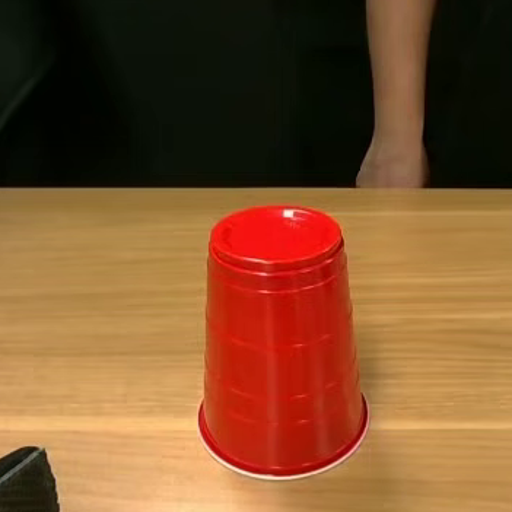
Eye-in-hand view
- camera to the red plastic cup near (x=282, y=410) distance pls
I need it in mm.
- Maybe 269 mm.
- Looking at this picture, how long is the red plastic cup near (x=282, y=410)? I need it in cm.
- My estimate is 13 cm.
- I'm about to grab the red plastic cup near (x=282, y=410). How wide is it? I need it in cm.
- Approximately 7 cm.
